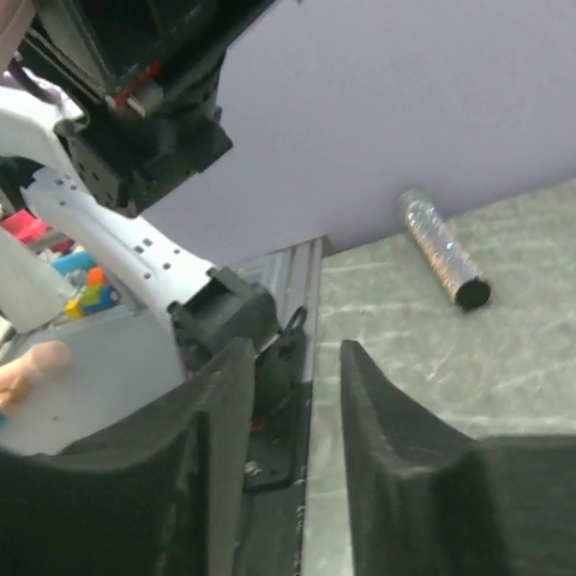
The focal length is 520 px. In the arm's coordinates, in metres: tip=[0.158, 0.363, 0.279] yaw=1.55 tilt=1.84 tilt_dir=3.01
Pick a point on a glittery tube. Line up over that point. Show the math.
Glittery tube: at (460, 275)
Going straight down, the gripper lands: below the picture
Gap right in the picture ≈ 0.075 m
Gap up in the picture ≈ 0.327 m
Picture right, in the arm's axes = (cos(yaw), sin(yaw)) = (cos(1.55), sin(1.55)) = (0.021, 1.000)
Picture up, in the arm's axes = (-sin(yaw), cos(yaw)) = (-1.000, 0.021)
Move = gap right · picture right + gap up · picture up = 0.075 · (0.021, 1.000) + 0.327 · (-1.000, 0.021) = (-0.325, 0.082) m
Goal = tip + move = (0.158, 0.363) + (-0.325, 0.082) = (-0.167, 0.445) m
Length of the move = √((-0.325)² + 0.082²) = 0.335 m
Lined up before moving (within 0.02 m)? 0.335 ≥ 0.02, so no
